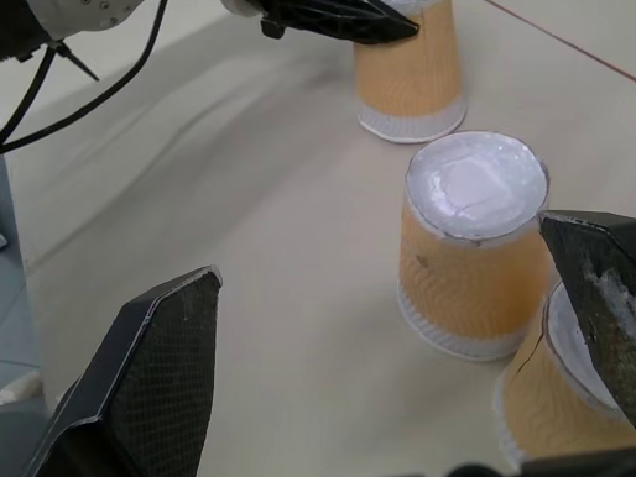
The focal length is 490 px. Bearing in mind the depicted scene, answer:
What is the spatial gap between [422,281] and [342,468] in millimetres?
87

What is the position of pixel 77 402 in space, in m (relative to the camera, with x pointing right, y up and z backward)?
(-0.031, -0.021, -0.063)

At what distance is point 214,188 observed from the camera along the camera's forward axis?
0.314 m

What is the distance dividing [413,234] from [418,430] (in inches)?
3.52

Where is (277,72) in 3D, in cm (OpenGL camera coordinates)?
(-3.1, 12.9, -37.7)

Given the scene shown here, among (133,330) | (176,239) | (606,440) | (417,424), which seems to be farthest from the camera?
(176,239)

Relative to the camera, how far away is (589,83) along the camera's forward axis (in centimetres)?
32.1

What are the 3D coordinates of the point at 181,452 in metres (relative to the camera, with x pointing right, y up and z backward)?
(-0.021, -0.033, -0.076)

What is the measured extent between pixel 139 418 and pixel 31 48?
0.892ft

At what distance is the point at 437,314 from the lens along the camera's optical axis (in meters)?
0.207

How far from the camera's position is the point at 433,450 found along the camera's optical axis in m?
0.205

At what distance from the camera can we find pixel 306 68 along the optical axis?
1.229 ft

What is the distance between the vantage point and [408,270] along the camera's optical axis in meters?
0.206

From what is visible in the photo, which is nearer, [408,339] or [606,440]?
[606,440]

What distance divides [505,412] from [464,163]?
10.5cm

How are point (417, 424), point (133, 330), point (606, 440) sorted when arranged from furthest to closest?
1. point (417, 424)
2. point (606, 440)
3. point (133, 330)

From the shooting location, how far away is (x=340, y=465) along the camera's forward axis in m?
0.207

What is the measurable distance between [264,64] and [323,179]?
0.136 m

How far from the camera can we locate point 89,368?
0.223 ft

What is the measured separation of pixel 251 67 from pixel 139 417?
35.5 cm

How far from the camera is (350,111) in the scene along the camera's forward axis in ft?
1.109

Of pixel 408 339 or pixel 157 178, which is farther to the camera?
pixel 157 178
